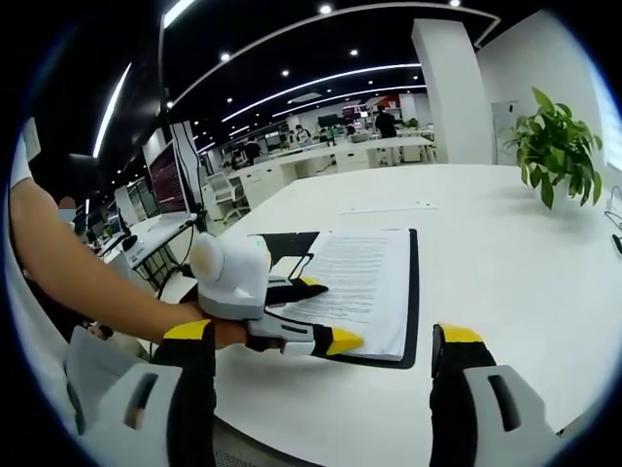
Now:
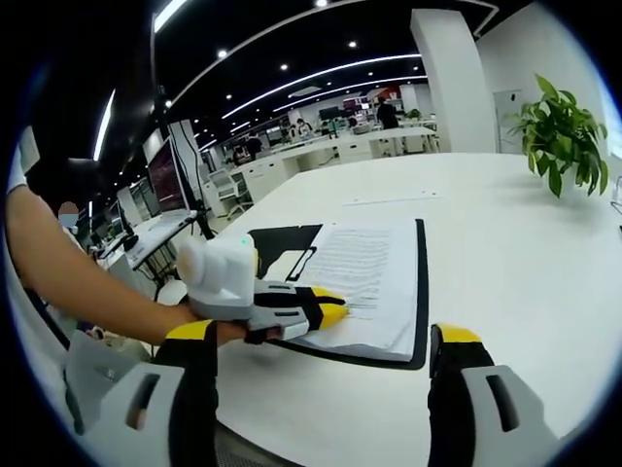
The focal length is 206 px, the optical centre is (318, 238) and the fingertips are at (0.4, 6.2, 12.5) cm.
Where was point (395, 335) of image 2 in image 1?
[389, 337]
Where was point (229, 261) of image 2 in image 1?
[247, 259]
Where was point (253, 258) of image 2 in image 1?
[267, 259]
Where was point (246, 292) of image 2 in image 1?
[259, 292]
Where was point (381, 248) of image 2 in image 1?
[376, 255]
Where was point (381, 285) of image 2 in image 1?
[376, 290]
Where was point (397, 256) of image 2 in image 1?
[391, 263]
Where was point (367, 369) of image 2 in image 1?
[363, 368]
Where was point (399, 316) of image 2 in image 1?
[392, 320]
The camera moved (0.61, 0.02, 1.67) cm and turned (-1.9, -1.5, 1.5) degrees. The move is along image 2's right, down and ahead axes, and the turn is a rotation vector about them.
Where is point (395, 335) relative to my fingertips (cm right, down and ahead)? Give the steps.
Same point in image 1: (389, 337)
Lens distortion: too large to triangulate
Depth: about 20.0 cm
Right of the camera: about 8.5 cm
Down from the camera: about 10.7 cm
Offset = (right, down, depth) - fingertips = (8.5, 10.7, 20.0) - (0.4, 6.2, 12.5) = (8.1, 4.5, 7.5) cm
Between the fingers? no
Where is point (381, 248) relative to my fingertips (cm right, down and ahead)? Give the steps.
Same point in image 1: (376, 255)
Lens distortion: small
Corrected for the turn = (376, 255) rotated by (1.9, 1.5, -1.5) degrees = (382, 247)
Parallax in x = 382 - 381 = 1 px, too small to triangulate
Depth: about 34.5 cm
Right of the camera: about 10.8 cm
Down from the camera: about 1.7 cm
Offset = (right, down, depth) - fingertips = (10.8, 1.7, 34.5) - (0.4, 6.2, 12.5) = (10.4, -4.5, 22.0) cm
Between the fingers? no
